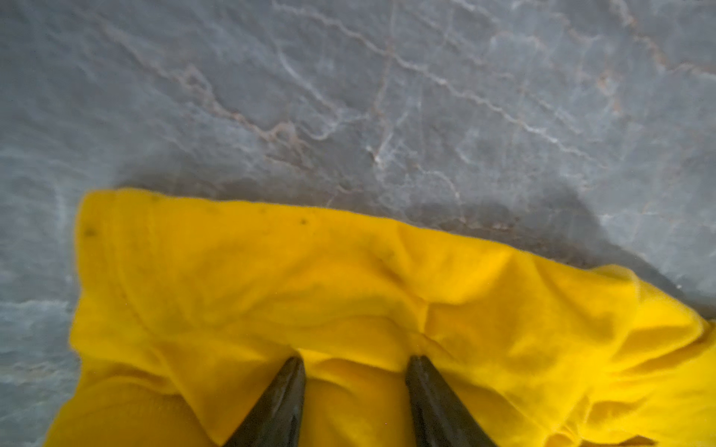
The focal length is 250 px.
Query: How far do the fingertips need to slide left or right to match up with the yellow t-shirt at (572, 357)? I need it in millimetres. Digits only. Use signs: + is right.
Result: 79
